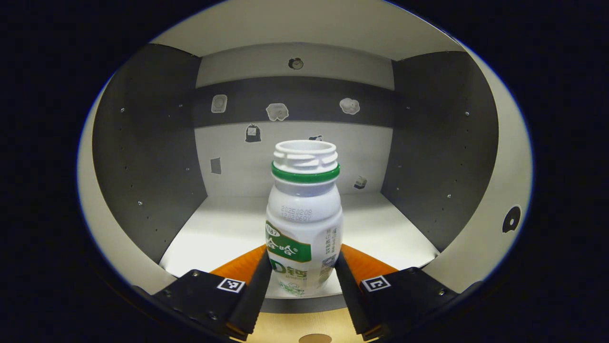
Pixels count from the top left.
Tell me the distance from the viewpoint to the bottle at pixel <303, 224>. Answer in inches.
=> About 3.0 in from the camera.
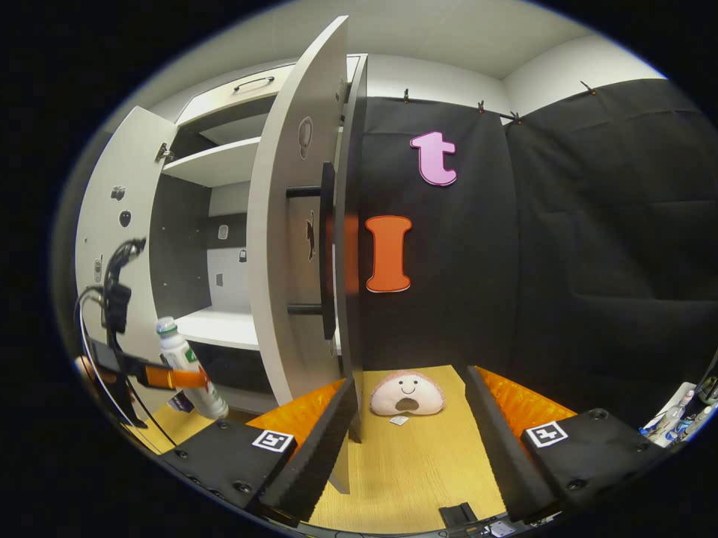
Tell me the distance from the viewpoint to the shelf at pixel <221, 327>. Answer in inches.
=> About 19.0 in from the camera.
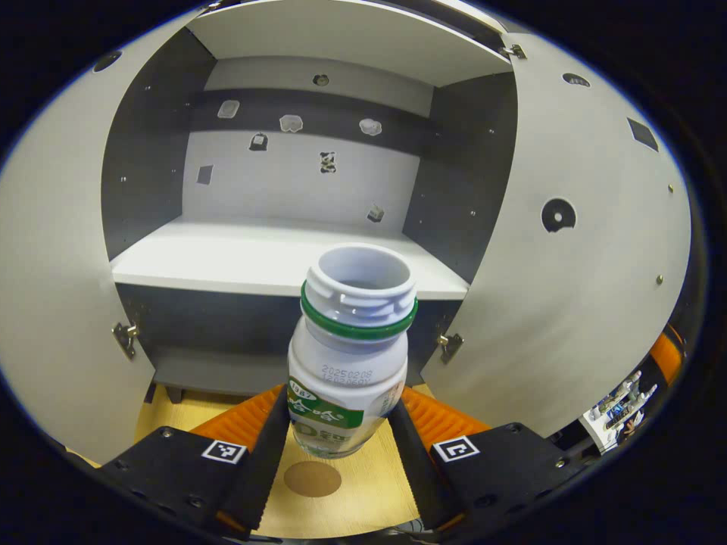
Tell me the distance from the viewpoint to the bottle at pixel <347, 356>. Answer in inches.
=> About 3.0 in from the camera.
